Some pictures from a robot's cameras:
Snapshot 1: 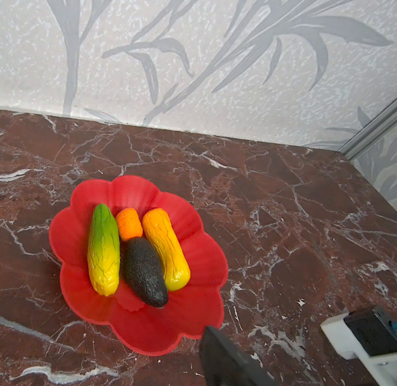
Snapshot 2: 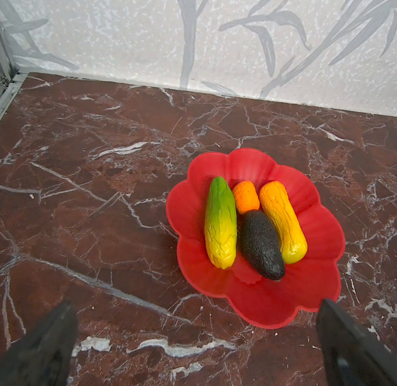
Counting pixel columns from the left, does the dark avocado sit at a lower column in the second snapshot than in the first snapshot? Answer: No
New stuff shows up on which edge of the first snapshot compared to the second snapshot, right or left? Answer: Right
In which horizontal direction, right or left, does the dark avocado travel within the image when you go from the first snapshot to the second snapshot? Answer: Right
